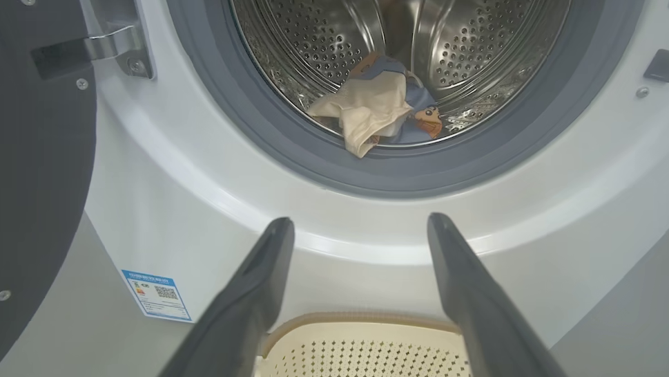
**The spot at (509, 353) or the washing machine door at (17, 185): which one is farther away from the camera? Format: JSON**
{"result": "washing machine door at (17, 185)"}

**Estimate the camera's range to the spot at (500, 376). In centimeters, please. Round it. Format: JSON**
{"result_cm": 6}

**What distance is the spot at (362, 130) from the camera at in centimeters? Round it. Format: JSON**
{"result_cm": 35}

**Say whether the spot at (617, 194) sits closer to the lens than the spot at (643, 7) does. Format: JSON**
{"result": false}

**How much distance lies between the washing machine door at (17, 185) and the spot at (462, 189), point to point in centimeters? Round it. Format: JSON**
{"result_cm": 33}

